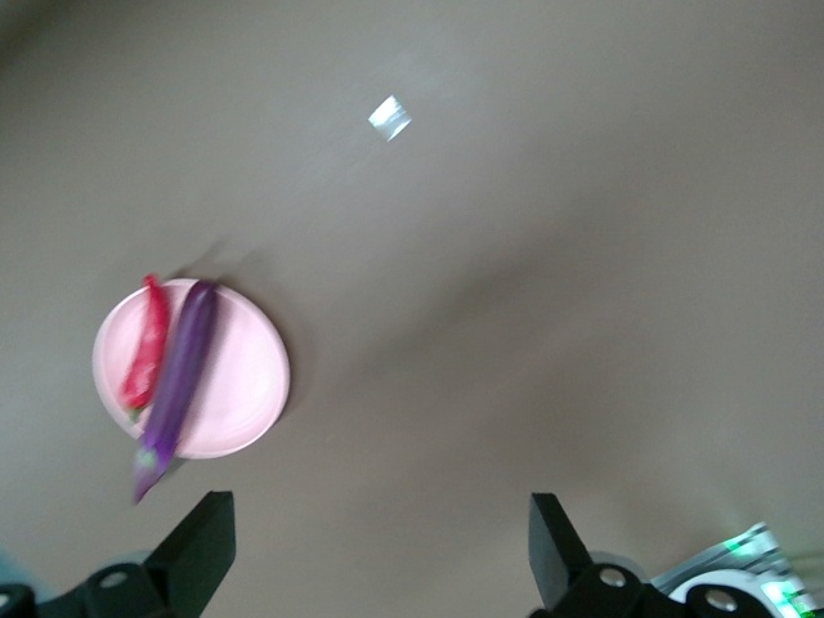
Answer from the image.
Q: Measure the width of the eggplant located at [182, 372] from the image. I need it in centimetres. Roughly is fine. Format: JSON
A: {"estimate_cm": 3}
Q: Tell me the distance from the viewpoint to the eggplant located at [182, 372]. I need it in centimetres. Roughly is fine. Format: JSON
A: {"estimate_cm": 50}
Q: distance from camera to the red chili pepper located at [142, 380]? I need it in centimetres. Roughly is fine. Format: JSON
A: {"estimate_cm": 51}
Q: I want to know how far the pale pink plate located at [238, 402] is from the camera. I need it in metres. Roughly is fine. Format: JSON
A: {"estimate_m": 0.55}
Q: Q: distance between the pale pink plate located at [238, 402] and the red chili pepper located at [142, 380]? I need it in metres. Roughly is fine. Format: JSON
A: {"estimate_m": 0.10}
